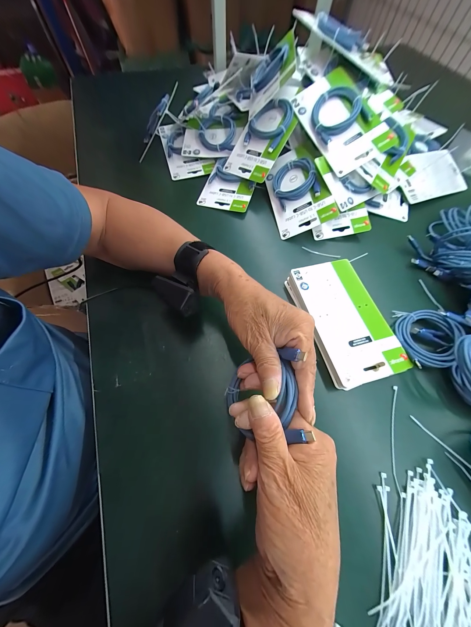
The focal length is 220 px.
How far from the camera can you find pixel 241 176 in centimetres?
43.0

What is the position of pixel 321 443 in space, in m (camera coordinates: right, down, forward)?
(0.070, 0.105, 0.176)

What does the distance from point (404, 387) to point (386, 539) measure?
0.548ft

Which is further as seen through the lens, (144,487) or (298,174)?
(298,174)

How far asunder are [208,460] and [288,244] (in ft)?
1.158

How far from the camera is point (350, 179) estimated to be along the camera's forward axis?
0.376 m

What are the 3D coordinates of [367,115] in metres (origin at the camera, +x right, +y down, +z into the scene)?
(0.210, -0.317, 0.347)

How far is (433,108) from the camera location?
540 millimetres

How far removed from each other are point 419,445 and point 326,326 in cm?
17.1

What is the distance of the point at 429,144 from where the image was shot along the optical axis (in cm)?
50.8

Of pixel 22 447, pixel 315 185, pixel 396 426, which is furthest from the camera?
pixel 315 185

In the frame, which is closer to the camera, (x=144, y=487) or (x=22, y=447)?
(x=22, y=447)

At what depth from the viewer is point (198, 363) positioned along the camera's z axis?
290 millimetres

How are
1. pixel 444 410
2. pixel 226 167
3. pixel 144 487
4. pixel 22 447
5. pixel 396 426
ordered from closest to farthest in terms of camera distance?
pixel 22 447
pixel 144 487
pixel 396 426
pixel 444 410
pixel 226 167

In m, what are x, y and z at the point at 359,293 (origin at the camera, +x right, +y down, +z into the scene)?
(0.183, -0.030, 0.321)

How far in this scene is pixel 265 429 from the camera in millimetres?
177

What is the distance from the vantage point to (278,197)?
414mm

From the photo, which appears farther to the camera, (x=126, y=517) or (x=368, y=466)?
(x=368, y=466)

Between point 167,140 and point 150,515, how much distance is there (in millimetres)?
660

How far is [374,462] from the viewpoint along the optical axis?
0.249m

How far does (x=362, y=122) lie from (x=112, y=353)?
522mm

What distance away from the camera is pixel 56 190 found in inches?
9.38

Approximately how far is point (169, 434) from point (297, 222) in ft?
1.254
